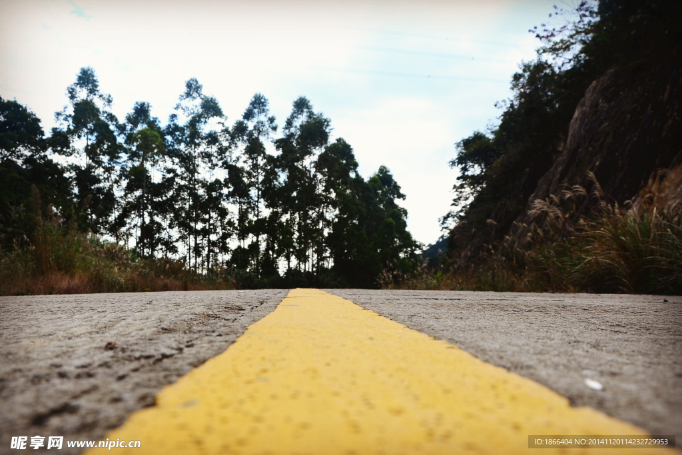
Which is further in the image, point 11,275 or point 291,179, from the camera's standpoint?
point 291,179

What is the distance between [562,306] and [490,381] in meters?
2.85

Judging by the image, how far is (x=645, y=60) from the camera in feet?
37.7

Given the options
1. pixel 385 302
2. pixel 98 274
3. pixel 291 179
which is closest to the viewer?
pixel 385 302

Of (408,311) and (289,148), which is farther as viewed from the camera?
(289,148)

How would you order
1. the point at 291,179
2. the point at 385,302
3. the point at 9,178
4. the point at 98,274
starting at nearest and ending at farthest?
the point at 385,302 → the point at 98,274 → the point at 9,178 → the point at 291,179

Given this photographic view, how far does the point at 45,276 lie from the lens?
6723mm

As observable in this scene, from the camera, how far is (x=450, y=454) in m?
0.54

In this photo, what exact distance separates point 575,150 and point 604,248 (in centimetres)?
888

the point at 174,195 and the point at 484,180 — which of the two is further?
the point at 174,195

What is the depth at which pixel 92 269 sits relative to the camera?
771cm

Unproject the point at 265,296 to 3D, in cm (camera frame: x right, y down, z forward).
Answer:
(-86, 78, 444)

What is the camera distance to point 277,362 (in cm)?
107

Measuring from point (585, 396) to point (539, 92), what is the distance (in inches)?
775

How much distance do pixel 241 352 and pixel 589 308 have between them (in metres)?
2.94

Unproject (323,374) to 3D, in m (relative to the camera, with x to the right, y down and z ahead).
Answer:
(-0.04, 0.36, 0.95)

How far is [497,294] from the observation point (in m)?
5.45

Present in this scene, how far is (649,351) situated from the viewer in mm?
1307

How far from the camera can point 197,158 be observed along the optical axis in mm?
35562

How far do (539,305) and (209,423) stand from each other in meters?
3.36

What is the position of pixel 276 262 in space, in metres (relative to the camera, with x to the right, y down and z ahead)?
(-5.23, 2.87, 31.70)

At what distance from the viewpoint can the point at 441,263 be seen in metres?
23.4

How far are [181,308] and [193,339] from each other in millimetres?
1179
